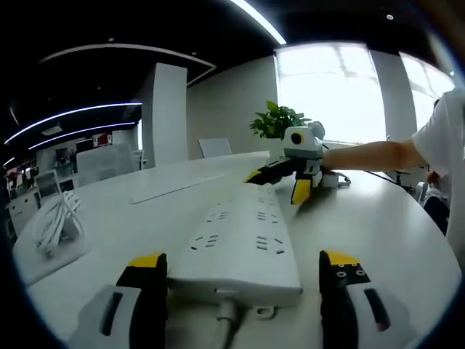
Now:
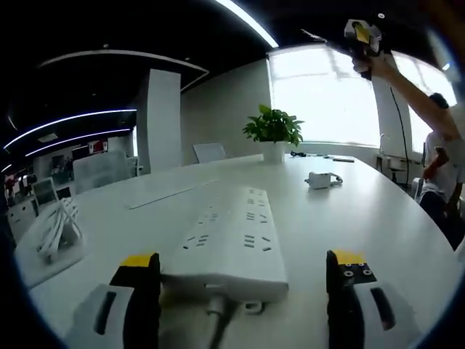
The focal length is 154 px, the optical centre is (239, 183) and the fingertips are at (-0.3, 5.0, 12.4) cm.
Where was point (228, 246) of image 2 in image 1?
[239, 248]
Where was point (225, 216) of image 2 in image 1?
[235, 215]
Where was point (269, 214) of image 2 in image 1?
[279, 214]
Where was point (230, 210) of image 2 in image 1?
[240, 209]
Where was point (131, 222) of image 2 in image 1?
[135, 218]
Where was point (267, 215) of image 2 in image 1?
[278, 215]
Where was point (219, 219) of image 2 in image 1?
[229, 218]
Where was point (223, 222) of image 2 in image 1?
[233, 221]
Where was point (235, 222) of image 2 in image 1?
[246, 222]
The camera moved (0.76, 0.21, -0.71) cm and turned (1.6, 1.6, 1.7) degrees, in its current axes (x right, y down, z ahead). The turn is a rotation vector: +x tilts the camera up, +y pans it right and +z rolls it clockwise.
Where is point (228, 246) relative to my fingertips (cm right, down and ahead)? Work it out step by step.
Same point in image 1: (239, 248)
Lens distortion: too large to triangulate
Depth by eye ≈ 10.6 cm
Right of the camera ≈ -0.8 cm
Down from the camera ≈ 4.6 cm
From the fingertips = (right, down, depth) − fingertips = (-0.8, 4.6, 10.6) − (-0.3, 5.0, 12.4) = (-0.5, -0.4, -1.8) cm
Is that point where the fingertips would close? yes
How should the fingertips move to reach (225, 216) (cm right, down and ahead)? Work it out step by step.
Same point in image 1: (235, 215)
Lens distortion: small
Without the rotation = (235, 215) rotated by (-1.6, -1.6, -1.7) degrees = (232, 220)
Disparity in x = 232 − 225 = 7 px, too small to triangulate
Depth by eye ≈ 15.8 cm
Right of the camera = (x − centre x) × depth / focal length = (225 − 239) × 15.8 / 154 = -1.4 cm
Down from the camera = (y − centre y) × depth / focal length = (216 − 183) × 15.8 / 154 = 3.4 cm
From the fingertips = (right, down, depth) − fingertips = (-1.4, 3.4, 15.8) − (-0.3, 5.0, 12.4) = (-1.1, -1.6, 3.4) cm
Is that point where the fingertips would close? no
